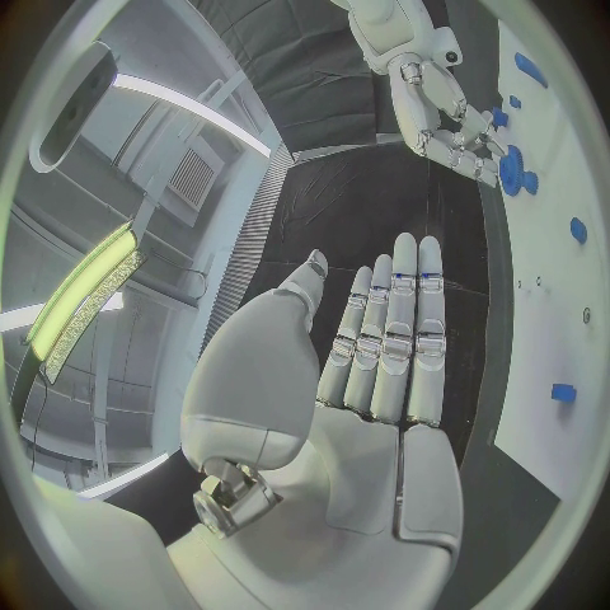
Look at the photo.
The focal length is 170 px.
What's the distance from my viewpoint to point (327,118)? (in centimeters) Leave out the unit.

89.2

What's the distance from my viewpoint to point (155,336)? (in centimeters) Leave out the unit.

156.4

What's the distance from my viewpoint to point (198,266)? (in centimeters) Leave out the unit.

192.1

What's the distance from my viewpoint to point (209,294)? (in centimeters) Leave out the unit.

164.0

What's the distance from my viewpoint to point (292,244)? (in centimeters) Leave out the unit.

101.4

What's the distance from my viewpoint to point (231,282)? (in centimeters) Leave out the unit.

140.5

